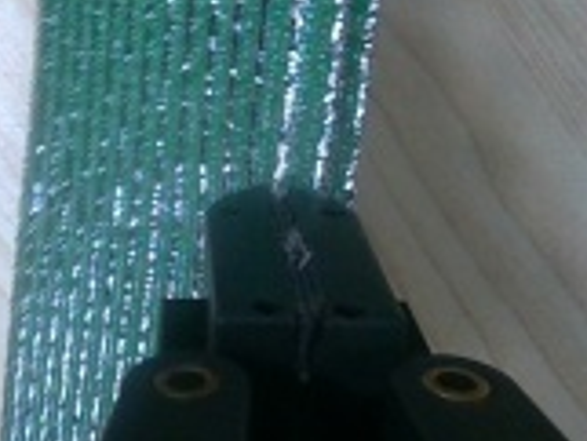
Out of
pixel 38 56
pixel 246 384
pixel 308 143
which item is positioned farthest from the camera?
pixel 38 56

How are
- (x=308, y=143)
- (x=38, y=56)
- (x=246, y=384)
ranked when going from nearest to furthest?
(x=246, y=384), (x=308, y=143), (x=38, y=56)

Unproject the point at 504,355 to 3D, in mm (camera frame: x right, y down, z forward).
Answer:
(45, 30, 180)

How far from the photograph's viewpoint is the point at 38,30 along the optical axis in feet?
0.56

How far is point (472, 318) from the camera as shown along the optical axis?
0.18 meters

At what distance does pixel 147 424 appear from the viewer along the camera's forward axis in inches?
2.61

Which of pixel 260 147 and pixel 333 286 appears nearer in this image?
pixel 333 286

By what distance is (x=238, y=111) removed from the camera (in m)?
0.13

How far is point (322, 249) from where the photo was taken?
9.3 cm

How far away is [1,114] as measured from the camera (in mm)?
178

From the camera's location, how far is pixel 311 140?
116 millimetres

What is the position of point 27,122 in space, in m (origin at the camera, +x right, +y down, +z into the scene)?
(-0.062, -0.023, 0.178)

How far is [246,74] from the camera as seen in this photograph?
0.12m

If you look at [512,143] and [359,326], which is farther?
[512,143]

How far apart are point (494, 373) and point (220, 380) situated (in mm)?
26

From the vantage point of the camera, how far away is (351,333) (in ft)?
0.26

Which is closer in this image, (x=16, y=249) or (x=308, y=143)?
(x=308, y=143)

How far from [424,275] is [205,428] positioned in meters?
0.12

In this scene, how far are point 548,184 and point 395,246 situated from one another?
0.04 metres

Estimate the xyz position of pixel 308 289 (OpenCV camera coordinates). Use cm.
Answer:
(0.1, 0.7, 8.6)

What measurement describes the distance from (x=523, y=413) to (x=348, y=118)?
0.176 feet
